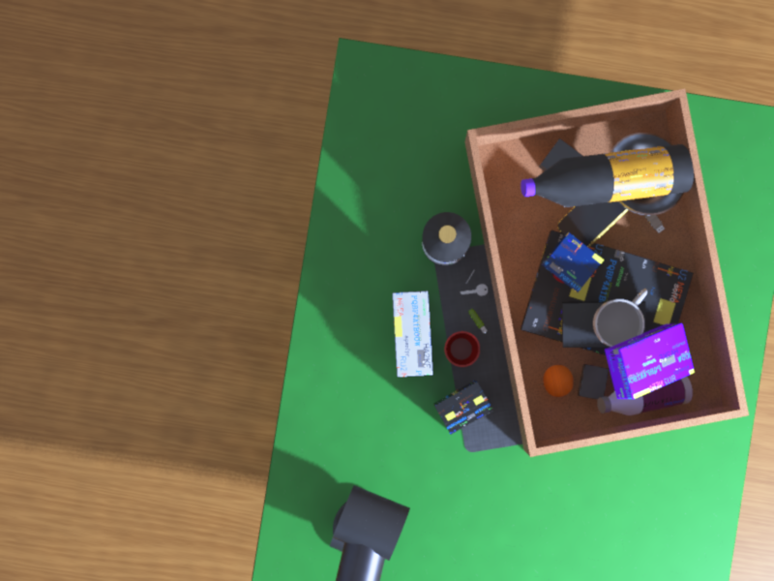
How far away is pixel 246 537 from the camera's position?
471.1 cm

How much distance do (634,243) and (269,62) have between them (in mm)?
1101

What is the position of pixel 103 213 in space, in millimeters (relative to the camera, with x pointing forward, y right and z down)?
(4733, -636, -172)

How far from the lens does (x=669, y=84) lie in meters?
4.724

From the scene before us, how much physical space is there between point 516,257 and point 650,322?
28.5cm

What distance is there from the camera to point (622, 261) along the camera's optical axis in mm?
3979

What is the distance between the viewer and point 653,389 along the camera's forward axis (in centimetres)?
381.3

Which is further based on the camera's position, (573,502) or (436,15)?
(436,15)

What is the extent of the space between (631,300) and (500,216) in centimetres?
29.7

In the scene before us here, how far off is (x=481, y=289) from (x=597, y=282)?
0.223 meters

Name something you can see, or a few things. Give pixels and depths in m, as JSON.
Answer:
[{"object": "block", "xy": [592, 382], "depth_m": 3.986}, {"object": "mug", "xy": [619, 321], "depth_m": 3.934}]

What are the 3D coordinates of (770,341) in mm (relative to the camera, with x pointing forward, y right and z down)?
(4706, 854, 113)

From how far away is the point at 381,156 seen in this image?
404.8 centimetres

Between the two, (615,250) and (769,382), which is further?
(769,382)

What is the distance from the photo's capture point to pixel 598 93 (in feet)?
13.272

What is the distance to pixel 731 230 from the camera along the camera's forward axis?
158.87 inches

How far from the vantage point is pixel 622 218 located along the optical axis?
403.6 centimetres

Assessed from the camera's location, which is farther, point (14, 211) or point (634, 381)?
point (14, 211)
